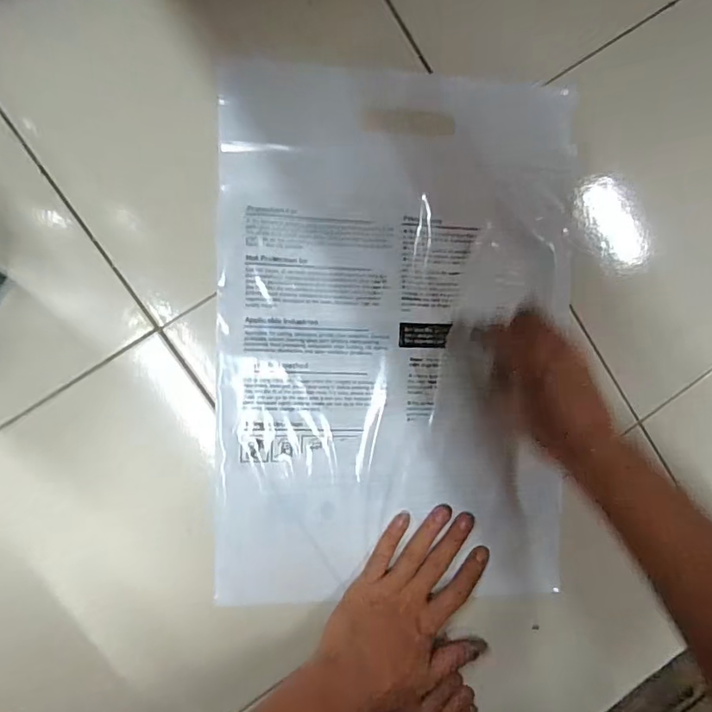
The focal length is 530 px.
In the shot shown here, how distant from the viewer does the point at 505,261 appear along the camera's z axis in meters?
0.453

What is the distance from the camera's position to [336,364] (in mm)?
451

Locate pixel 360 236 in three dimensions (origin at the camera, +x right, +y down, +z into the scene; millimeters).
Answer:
(4, -99, 447)

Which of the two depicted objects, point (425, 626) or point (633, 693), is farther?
point (633, 693)

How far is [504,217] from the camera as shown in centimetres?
45.5

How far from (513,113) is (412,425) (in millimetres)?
279

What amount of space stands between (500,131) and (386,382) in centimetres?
23.5

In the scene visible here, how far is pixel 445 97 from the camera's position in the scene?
0.452 meters

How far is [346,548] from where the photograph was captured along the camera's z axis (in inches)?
17.96

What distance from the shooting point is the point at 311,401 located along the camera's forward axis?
1.485 ft

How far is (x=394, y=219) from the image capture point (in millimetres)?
447

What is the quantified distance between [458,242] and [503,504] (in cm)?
23.3

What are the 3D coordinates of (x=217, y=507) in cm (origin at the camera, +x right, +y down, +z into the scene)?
(-11.4, 12.7, 45.4)

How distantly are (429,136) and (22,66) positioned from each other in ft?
1.083

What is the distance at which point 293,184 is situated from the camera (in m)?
0.450

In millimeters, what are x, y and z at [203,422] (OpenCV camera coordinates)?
(-124, 55, 449)

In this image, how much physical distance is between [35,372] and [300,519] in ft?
0.796

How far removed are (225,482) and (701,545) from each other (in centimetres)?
34.8

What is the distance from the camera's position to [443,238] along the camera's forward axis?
1.475 ft
